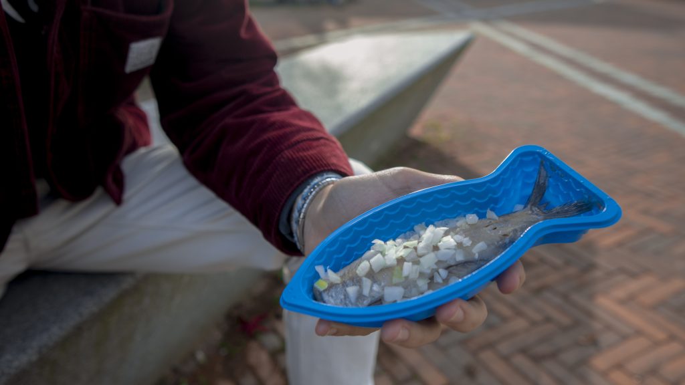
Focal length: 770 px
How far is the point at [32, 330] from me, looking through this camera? 583 millimeters.
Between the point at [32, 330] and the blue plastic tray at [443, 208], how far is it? 323 millimeters.
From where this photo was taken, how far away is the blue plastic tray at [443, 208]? 512 millimeters.
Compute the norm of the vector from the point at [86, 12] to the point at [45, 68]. 48 millimeters.
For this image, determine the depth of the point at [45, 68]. 536 millimeters.
